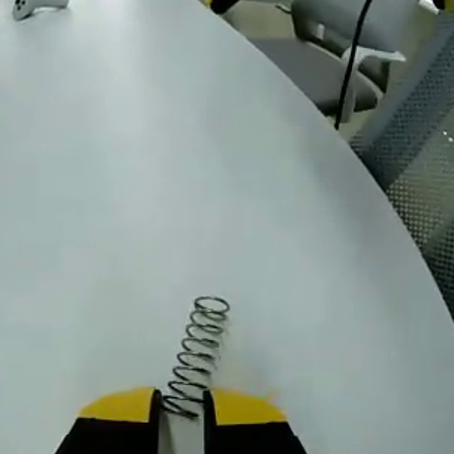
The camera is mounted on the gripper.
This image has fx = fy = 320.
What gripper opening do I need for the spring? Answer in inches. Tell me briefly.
The span of the spring from edge to edge is 0.6 in.
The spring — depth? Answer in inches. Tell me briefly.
The z-distance from the camera to the spring is 5.2 in.
